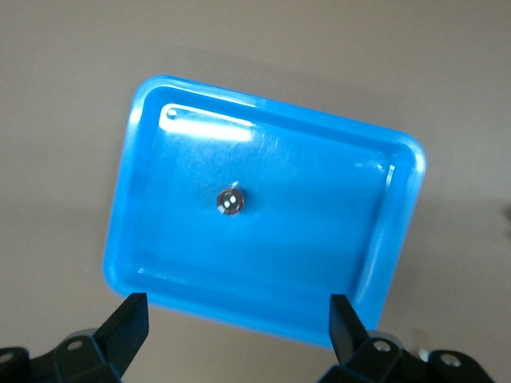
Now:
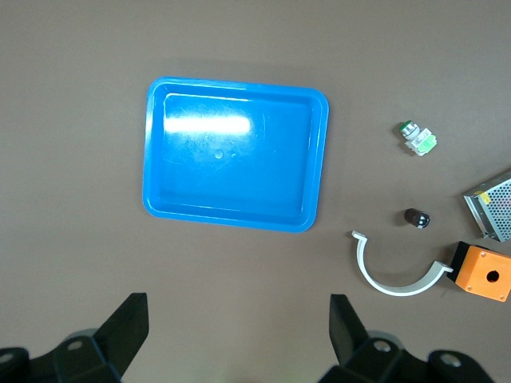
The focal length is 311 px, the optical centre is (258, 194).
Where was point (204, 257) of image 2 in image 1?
[189, 358]
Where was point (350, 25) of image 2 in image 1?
[472, 41]
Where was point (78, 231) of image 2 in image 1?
out of view
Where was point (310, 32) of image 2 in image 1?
[408, 41]
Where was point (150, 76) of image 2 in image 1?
[142, 69]
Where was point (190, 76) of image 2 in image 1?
[207, 79]
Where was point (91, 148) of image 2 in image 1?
[31, 169]
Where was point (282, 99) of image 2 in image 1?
[349, 139]
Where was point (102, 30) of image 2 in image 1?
out of view
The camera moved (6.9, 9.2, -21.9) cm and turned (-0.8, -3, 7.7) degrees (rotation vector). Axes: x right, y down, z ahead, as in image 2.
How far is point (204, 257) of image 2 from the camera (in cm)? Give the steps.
In image 1: (189, 358)
Lens distortion: small
Without the rotation = (189, 358) rotated by (0.8, 3, -7.7) degrees = (228, 358)
Disparity in y = 358 - 257 = 101 px
Pixels from centre = 358 - 194 = 164 px
Depth = (focal length * move down - pixels from centre * move ahead) / disparity = (311 * 9.2 - 164 * (-21.9)) / 101 = (2861.2 - (-3591.6)) / 101 = 6452.8 / 101 = 63.9 cm
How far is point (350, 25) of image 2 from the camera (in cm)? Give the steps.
In image 1: (472, 41)
Lens distortion: small
Without the rotation = (472, 41) rotated by (0.8, 3, -7.7) degrees = (475, 0)
Disparity in x = 475 - 350 = 125 px
Pixels from centre = 475 - 258 = 217 px
Depth = (focal length * move right - pixels from centre * move ahead) / disparity = (311 * 6.9 - 217 * (-21.9)) / 125 = (2145.9 - (-4752.3)) / 125 = 6898.2 / 125 = 55.2 cm
